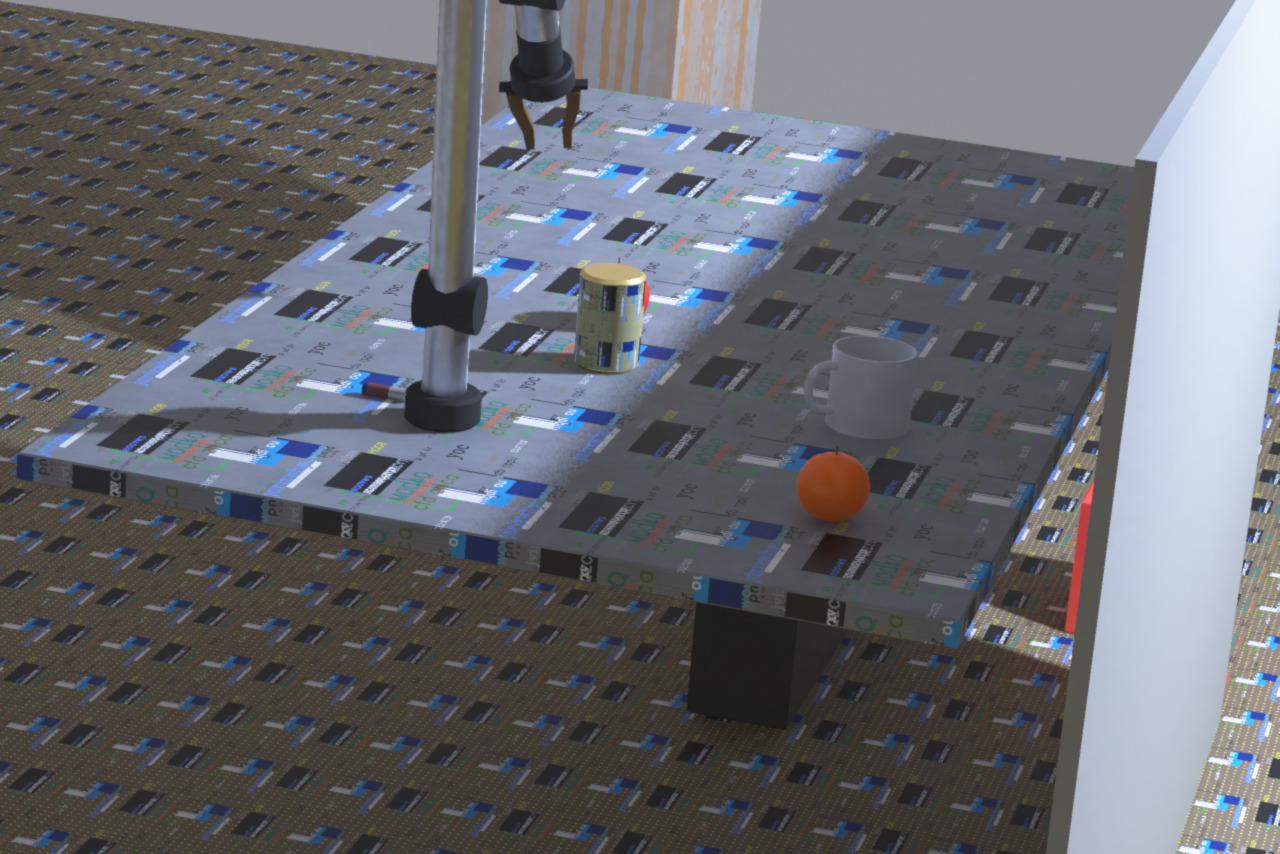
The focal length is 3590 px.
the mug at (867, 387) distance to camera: 3.86 m
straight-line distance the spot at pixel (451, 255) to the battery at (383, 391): 0.21 m
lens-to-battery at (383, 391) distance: 3.87 m
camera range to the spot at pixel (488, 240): 4.47 m
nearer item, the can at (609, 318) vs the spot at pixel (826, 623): The spot at pixel (826, 623)
